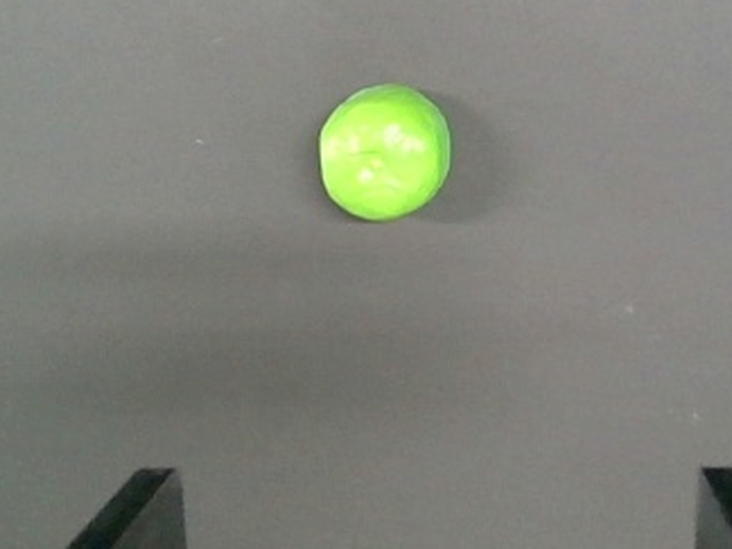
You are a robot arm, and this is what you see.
Query: Depth to the spot at pixel (222, 459), please.
A) 98.7cm
B) 61.3cm
Result: B
Query: I need the actual distance from the spot at pixel (328, 452) to the spot at pixel (211, 272), not the on-screen one.
A) 22.1cm
B) 6.0cm
C) 9.3cm
D) 14.3cm
Result: D
Query: Can you tell how far the spot at pixel (550, 84) is from the camera?
A) 51.4cm
B) 81.5cm
Result: A
Query: If you measured straight from the spot at pixel (222, 459) to the spot at pixel (550, 84) with a ruler, what would you get?
A) 90.2cm
B) 32.8cm
C) 54.4cm
D) 149.4cm
Result: B
Query: Distance from camera to the spot at pixel (389, 220): does it exceed 70cm?
A) Yes
B) No
Result: B
Query: What's the range from the camera to the spot at pixel (371, 394)?
A) 99.4cm
B) 58.6cm
Result: B
Query: For this image, determine the depth of the spot at pixel (328, 452).
A) 163.3cm
B) 269.1cm
C) 60.2cm
D) 99.1cm
Result: C
